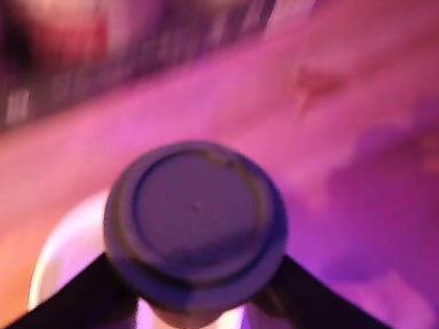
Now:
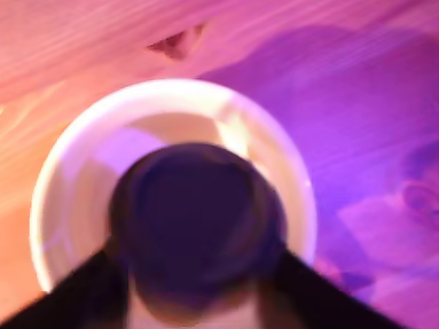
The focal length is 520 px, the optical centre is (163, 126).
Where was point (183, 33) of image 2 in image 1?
hidden
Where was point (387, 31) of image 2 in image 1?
[290, 173]
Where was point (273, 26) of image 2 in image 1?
hidden
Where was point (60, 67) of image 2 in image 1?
[38, 205]
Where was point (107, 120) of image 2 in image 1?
[84, 223]
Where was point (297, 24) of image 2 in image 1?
hidden
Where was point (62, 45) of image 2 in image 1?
[40, 188]
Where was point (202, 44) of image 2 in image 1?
hidden
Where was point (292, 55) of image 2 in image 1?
hidden
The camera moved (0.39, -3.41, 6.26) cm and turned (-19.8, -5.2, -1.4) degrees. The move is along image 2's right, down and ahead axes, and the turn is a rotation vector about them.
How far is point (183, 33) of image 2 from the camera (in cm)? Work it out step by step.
In image 1: hidden, so can't triangulate
Estimated depth ≈ 24.5 cm
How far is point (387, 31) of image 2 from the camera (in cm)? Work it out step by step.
In image 1: (290, 173)
Lens distortion: small
With the camera's turn undone = (290, 173) rotated by (19.8, 5.2, 1.4) degrees = (347, -7)
Parallax in x = 347 - 387 = -40 px
Pixels from centre = 347 - 163 = 184 px
Depth = (focal length × move right - pixels from centre × move ahead) / parallax = (520 × 0.39 - 184 × 6.26) / (-40) = (202.8 - 1151.84) / (-40) = -949.04 / (-40) = 23.7 cm
